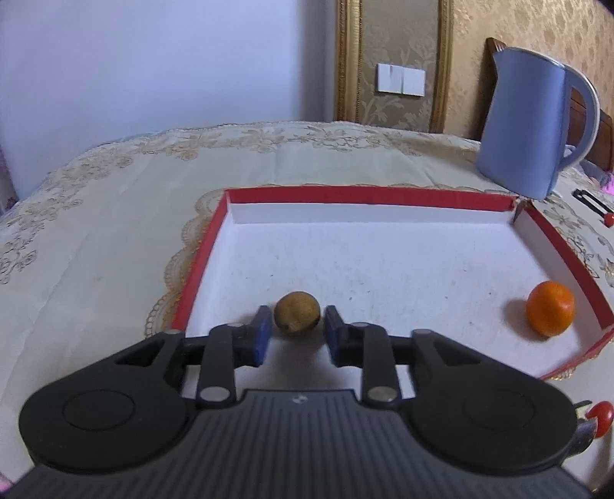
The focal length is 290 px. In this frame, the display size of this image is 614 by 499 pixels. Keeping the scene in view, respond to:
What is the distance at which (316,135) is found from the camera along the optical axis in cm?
48.1

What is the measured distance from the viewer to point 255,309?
0.178 meters

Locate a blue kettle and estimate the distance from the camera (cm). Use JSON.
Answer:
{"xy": [530, 127], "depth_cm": 28.6}

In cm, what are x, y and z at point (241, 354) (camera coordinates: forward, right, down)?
(9.7, -2.1, 4.1)

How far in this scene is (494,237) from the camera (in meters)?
0.238

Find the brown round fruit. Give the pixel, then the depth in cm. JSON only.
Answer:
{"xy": [296, 314], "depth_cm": 14.8}

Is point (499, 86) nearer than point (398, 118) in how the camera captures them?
Yes

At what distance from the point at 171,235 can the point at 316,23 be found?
2.566 feet

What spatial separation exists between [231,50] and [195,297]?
2.573 ft

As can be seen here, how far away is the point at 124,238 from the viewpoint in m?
0.241

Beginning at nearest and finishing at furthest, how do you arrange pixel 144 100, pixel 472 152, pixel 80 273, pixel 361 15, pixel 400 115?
pixel 80 273
pixel 472 152
pixel 361 15
pixel 144 100
pixel 400 115

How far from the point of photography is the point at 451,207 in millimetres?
249

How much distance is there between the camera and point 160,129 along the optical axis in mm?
747

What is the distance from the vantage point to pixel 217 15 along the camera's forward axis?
59.3 centimetres

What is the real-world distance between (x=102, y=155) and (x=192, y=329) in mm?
504

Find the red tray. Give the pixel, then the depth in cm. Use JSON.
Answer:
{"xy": [200, 265], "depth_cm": 17.0}

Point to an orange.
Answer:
(551, 313)

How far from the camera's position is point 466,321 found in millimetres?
167

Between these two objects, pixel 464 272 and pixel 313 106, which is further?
pixel 313 106

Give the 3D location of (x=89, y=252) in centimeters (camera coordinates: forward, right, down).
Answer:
(22.4, -20.3, 1.0)

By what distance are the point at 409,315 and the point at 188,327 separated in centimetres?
13.5
